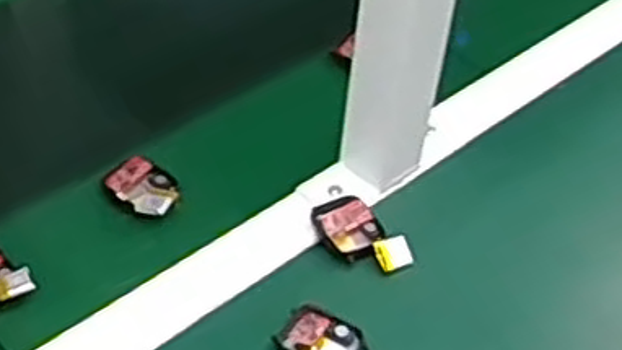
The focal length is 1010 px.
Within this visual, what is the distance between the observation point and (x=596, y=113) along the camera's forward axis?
825mm

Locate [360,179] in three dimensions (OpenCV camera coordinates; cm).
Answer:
(3.2, 0.3, 64.6)

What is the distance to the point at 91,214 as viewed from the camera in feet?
2.051

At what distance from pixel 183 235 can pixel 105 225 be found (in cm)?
4.9

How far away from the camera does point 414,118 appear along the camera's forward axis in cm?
61.9

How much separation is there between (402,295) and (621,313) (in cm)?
14.0

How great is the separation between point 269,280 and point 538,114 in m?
0.358

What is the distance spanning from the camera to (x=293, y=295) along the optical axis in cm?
57.9

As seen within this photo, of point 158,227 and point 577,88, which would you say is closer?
point 158,227

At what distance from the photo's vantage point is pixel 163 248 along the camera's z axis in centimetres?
60.7

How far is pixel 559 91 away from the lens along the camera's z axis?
2.763 feet

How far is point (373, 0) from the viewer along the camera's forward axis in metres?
0.576

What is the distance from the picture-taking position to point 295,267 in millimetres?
595

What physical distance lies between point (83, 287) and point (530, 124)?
16.72 inches

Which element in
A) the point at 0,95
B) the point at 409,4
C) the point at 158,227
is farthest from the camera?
the point at 0,95

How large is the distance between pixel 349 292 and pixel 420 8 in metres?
0.166

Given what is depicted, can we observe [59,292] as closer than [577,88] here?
Yes

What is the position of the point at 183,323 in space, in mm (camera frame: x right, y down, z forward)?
(-71, 82, 561)

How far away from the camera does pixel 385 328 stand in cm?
57.0

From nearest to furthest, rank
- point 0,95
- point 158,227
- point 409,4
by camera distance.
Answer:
point 409,4 < point 158,227 < point 0,95

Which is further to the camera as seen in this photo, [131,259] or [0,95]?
[0,95]

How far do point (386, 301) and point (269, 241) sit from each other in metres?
0.079

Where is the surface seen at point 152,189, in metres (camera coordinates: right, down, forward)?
(-0.099, 0.009, 0.630)
